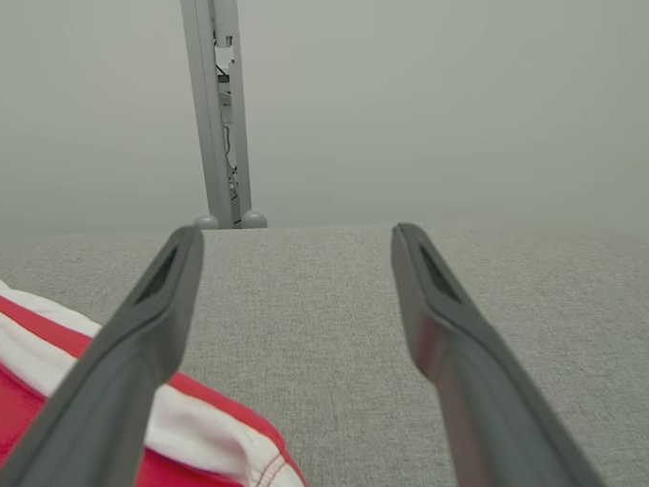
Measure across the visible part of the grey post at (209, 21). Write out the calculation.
Actual size ~ 7.1 cm
Endpoints: (184, 24), (238, 19)
Size in pixels = sqrt((238 - 184)**2 + (24 - 19)**2) = 54 px
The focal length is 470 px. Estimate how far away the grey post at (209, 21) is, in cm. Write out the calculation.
Distance = focal length * actual size / size in pixels = 470 * 7.1 / 54 = 61.8 cm
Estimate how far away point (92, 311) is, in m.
0.307
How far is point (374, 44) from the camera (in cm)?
63.2
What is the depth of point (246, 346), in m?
0.274
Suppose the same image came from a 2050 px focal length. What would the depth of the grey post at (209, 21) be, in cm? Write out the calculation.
Distance = focal length * actual size / size in pixels = 2050 * 7.1 / 54 = 269.5 cm
